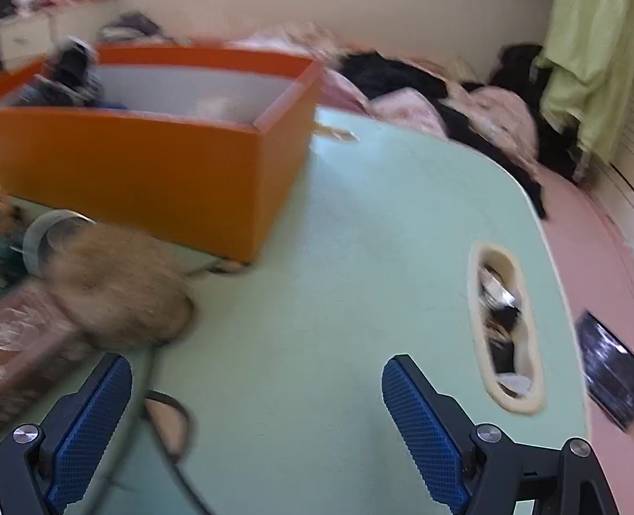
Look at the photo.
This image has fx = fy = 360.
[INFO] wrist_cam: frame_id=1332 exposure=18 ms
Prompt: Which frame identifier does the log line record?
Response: Frame 1332.

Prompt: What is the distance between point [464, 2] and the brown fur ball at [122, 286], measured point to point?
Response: 141.2 centimeters

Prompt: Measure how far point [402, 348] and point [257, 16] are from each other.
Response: 141.0 centimeters

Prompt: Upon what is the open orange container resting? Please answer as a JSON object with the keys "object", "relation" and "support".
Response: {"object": "open orange container", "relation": "on", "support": "pale green table"}

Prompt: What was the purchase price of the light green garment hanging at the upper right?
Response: The photo cannot show what the garment cost, so I am unable to tell.

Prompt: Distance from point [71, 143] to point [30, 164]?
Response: 4.5 centimeters

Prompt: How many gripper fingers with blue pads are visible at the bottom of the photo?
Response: Two gripper fingers.

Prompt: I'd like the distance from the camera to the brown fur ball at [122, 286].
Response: 11.2 centimeters

